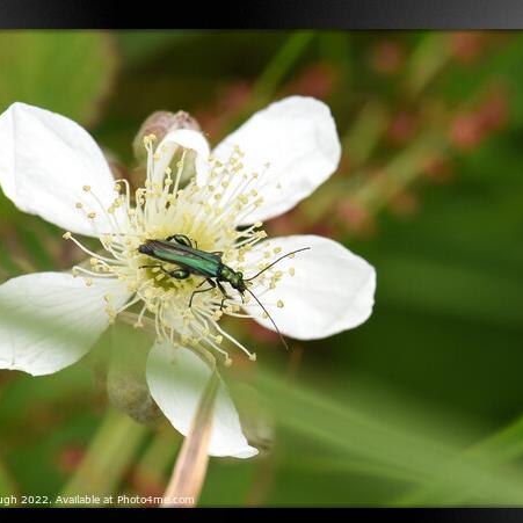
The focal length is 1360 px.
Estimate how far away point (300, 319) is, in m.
0.107
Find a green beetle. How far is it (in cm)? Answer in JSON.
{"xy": [202, 267], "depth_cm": 10.2}
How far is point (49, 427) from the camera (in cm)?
12.4
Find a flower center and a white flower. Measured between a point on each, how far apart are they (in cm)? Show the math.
Flower center: at (182, 223), depth ≈ 10.6 cm
White flower: at (166, 211), depth ≈ 10.6 cm
Offset across the image ≈ 0.2 cm
Depth offset = 10.6 − 10.6 = 0.0 cm
Distance = √(offset across the image² + depth offset²) = √(0.2² + 0.0²) = 0.2 cm
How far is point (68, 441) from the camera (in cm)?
12.4
